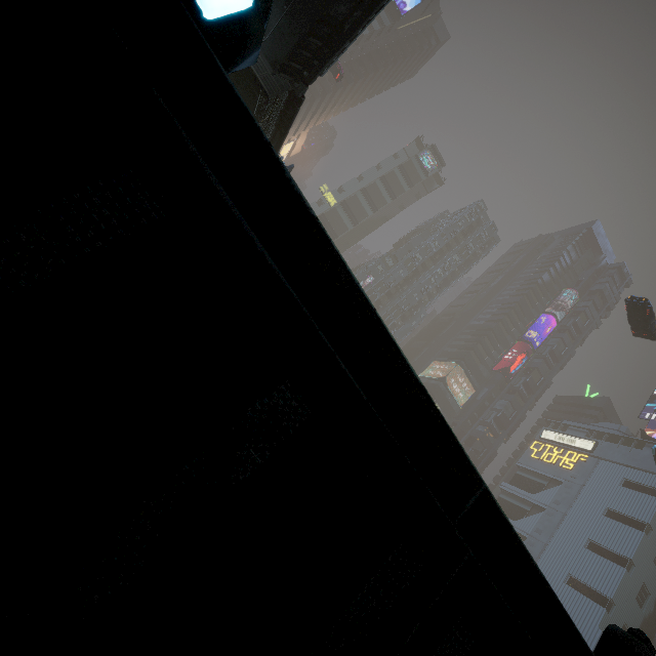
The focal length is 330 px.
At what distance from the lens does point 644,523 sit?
46094mm

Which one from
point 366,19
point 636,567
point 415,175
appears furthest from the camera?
point 415,175

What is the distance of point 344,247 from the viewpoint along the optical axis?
233ft

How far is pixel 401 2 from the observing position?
208ft

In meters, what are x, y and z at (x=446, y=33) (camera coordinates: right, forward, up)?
(27.97, 77.50, 69.63)

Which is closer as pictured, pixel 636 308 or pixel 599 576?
pixel 636 308

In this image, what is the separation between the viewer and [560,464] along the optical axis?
5966cm

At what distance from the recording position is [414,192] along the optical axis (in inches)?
3100

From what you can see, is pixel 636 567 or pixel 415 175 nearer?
pixel 636 567

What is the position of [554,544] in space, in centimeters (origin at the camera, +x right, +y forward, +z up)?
(3439, 4991, -3298)

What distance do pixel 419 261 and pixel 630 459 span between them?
4996 centimetres

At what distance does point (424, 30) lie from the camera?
7494 centimetres

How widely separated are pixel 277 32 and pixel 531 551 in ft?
224

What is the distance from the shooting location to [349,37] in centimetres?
933

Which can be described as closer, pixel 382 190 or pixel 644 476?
pixel 644 476

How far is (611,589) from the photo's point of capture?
42094 millimetres

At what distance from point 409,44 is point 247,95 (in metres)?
85.2

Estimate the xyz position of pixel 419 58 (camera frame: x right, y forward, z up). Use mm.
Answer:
(22235, 79500, 65215)

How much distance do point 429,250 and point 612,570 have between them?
2339 inches

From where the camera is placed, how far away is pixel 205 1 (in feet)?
4.30

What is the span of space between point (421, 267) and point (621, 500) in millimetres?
52132

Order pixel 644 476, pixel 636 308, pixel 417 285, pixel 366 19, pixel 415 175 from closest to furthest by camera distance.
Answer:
1. pixel 366 19
2. pixel 636 308
3. pixel 644 476
4. pixel 417 285
5. pixel 415 175

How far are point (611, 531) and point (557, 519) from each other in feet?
22.6
